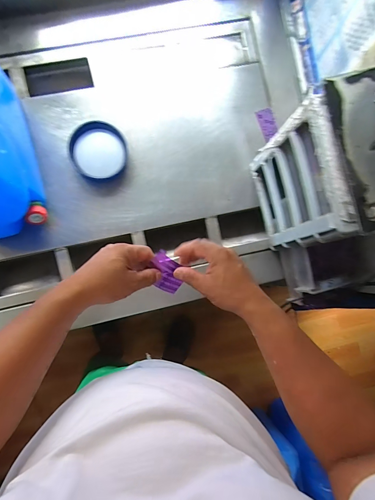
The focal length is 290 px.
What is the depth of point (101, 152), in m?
0.614
